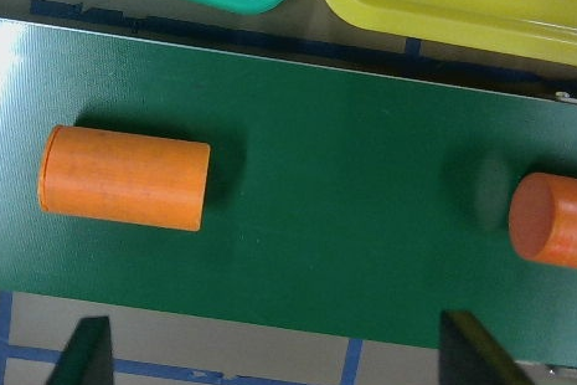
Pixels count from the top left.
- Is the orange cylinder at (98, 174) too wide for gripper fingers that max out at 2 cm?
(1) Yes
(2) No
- (1) Yes
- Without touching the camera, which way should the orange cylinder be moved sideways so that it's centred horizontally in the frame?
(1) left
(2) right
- (2) right
